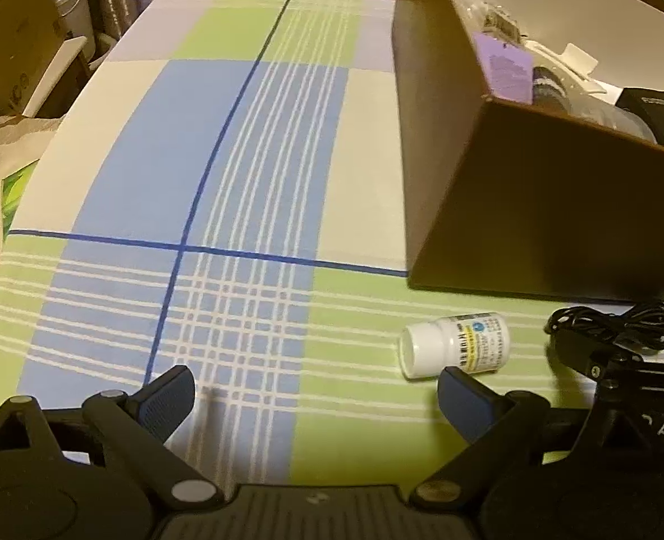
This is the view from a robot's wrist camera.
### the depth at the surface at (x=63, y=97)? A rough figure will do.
0.88 meters.

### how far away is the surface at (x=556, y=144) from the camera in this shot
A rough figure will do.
The depth is 0.11 meters.

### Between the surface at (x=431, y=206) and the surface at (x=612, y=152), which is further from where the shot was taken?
Farther: the surface at (x=431, y=206)

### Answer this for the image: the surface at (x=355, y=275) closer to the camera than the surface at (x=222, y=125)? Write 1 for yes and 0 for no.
1

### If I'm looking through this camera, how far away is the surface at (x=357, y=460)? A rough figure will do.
The surface at (x=357, y=460) sits about 0.17 meters away.

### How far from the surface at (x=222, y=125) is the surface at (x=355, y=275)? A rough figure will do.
Around 0.13 meters.

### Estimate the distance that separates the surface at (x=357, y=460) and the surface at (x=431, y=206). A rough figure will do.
I'd say 0.11 meters.

